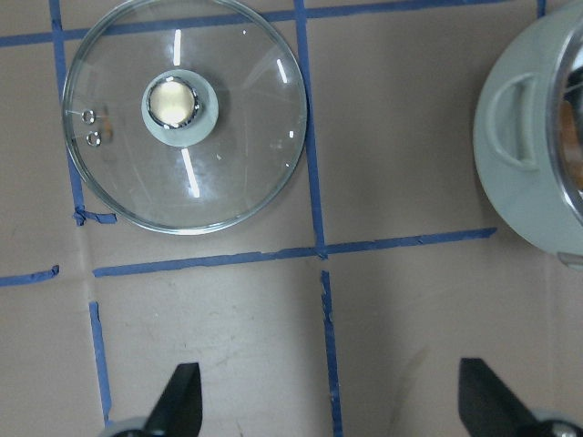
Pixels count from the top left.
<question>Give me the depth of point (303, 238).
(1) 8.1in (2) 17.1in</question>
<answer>(2)</answer>
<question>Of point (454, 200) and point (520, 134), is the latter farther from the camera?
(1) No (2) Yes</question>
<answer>(1)</answer>
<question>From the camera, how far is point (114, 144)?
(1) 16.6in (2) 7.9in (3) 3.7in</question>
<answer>(1)</answer>
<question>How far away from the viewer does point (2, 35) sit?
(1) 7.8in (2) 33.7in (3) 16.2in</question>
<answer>(3)</answer>
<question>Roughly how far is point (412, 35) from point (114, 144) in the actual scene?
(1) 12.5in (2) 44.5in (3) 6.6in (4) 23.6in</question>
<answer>(1)</answer>
